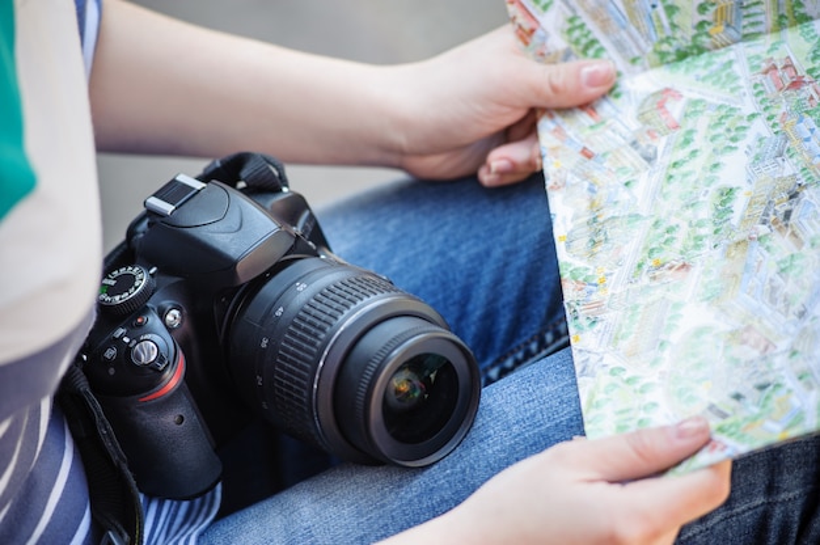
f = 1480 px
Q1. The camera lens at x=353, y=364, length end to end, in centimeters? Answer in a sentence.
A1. In the real world, the longest dimension of the camera lens at x=353, y=364 is about 9.9 cm.

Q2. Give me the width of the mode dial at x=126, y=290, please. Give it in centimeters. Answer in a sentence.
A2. Edge to edge, the mode dial at x=126, y=290 spans 2.3 cm.

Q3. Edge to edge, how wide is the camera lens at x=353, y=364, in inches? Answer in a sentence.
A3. Measured across, the camera lens at x=353, y=364 comes to 2.6 in.

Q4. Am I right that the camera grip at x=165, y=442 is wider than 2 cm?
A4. Yes

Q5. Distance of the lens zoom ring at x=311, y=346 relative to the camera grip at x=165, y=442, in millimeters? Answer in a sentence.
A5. Measured point to point, the camera grip at x=165, y=442 and the lens zoom ring at x=311, y=346 are 74 mm apart.

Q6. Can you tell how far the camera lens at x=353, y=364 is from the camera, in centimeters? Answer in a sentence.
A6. The camera lens at x=353, y=364 appears at a camera distance of 54.4 cm.

